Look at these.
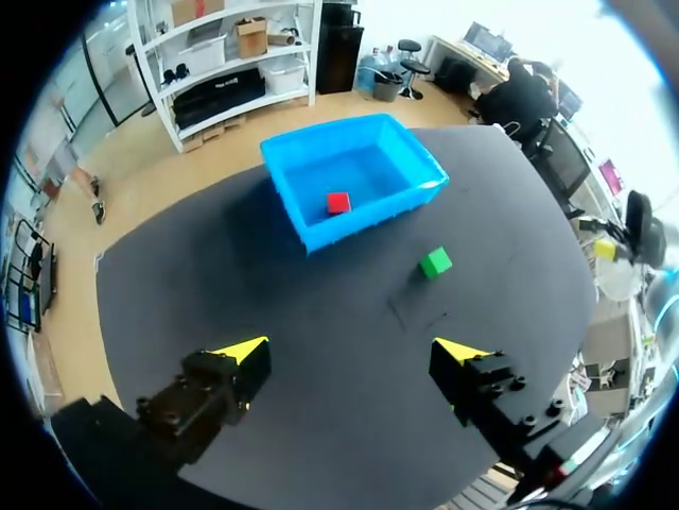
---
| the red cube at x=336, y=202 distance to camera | 289 mm |
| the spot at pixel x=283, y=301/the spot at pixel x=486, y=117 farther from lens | The spot at pixel x=486, y=117 |
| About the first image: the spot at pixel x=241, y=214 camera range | 305 mm |
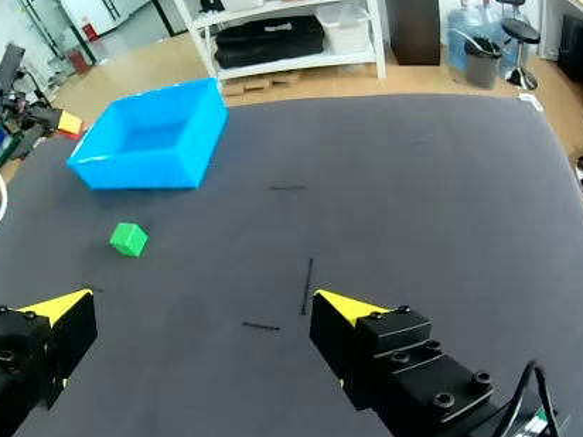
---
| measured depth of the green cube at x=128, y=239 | 315 mm |
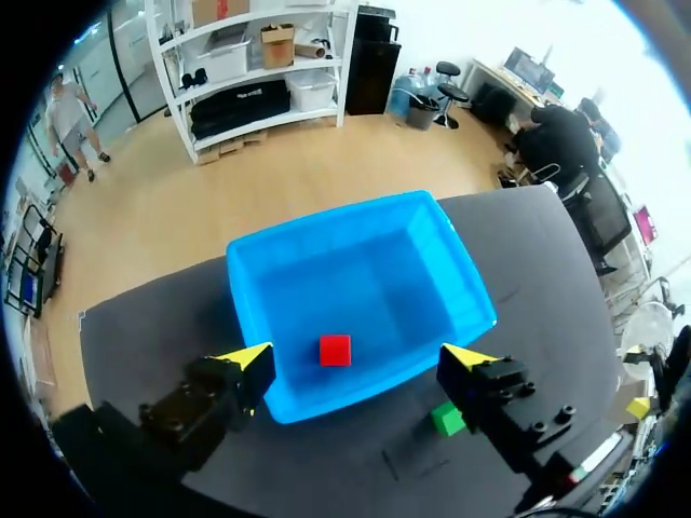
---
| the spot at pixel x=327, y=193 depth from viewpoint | 1190 mm |
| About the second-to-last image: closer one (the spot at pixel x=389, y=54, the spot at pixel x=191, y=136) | The spot at pixel x=191, y=136 |
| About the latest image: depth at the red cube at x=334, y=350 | 200 mm |
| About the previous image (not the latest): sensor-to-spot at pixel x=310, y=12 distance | 1687 mm |
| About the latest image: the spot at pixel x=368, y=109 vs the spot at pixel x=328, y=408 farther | The spot at pixel x=368, y=109 |
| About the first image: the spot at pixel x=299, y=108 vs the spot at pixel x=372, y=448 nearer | The spot at pixel x=372, y=448 |
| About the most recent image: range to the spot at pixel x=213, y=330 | 223 mm |
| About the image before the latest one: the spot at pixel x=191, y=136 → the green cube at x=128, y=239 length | 152 mm |
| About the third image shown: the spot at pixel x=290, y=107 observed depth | 1298 mm |
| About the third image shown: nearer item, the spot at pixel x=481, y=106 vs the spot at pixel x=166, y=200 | The spot at pixel x=166, y=200 |
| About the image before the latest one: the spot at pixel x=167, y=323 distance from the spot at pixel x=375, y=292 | 207 mm |
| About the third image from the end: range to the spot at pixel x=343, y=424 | 222 mm |
